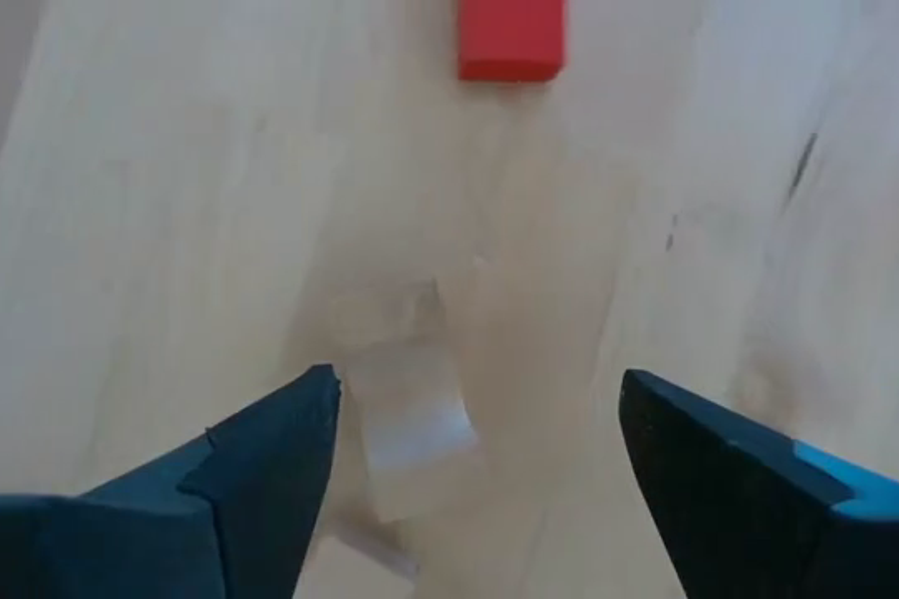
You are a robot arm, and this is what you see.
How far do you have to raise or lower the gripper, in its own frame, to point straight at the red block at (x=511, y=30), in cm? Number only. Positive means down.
-7.8
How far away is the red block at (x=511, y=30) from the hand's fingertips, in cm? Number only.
11.5
